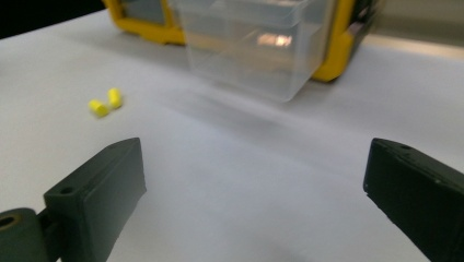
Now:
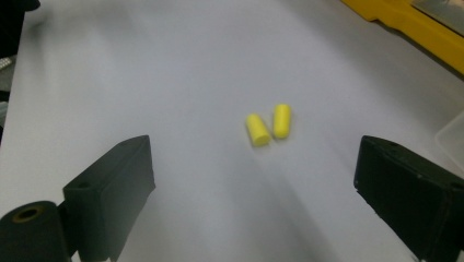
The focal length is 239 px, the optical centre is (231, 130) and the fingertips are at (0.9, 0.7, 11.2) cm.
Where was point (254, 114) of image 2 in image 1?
[93, 99]
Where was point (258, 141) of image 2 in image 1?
[99, 110]
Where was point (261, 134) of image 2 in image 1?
[98, 105]
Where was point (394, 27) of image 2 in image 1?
[178, 43]
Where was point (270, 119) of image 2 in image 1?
[108, 101]
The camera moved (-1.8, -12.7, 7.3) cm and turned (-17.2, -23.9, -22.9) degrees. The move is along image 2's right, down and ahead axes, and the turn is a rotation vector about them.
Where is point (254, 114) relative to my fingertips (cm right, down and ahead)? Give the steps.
Match in image 1: (93, 99)
Lens distortion: small
Corrected for the turn = (93, 99) rotated by (17.2, 23.9, 22.9) degrees = (232, -2)
Parallax in y = -2 - 114 = -116 px
Pixels from centre = -2 - 130 = -132 px
Depth = (focal length * move down - pixels from centre * move ahead) / parallax = (239 * (-12.7) - (-132) * 7.3) / (-116) = (-3035.3 - (-963.6)) / (-116) = -2071.7 / (-116) = 17.9 cm
Right of the camera = (x - centre x) * depth / focal length = (254 - 231) * 17.9 / 239 = 1.7 cm
Down from the camera = (y - centre y) * depth / focal length = (114 - 130) * 17.9 / 239 = -1.2 cm
From the fingertips = (right, down, depth) - fingertips = (1.7, -1.2, 17.9) - (0.9, 0.7, 11.2) = (0.8, -1.9, 6.7) cm
Would the fingertips close on that exact spot? no
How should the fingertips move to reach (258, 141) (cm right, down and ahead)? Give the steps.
Match in image 1: (99, 110)
Lens distortion: small
Corrected for the turn = (99, 110) rotated by (17.2, 23.9, 22.9) degrees = (233, 11)
Parallax in y = 11 - 141 = -130 px
Pixels from centre = 11 - 130 = -119 px
Depth = (focal length * move down - pixels from centre * move ahead) / parallax = (239 * (-12.7) - (-119) * 7.3) / (-130) = (-3035.3 - (-868.7)) / (-130) = -2166.6 / (-130) = 16.7 cm
Right of the camera = (x - centre x) * depth / focal length = (258 - 231) * 16.7 / 239 = 1.9 cm
Down from the camera = (y - centre y) * depth / focal length = (141 - 130) * 16.7 / 239 = 0.8 cm
From the fingertips = (right, down, depth) - fingertips = (1.9, 0.8, 16.7) - (0.9, 0.7, 11.2) = (1.0, 0.1, 5.5) cm
Would the fingertips close on that exact spot? no
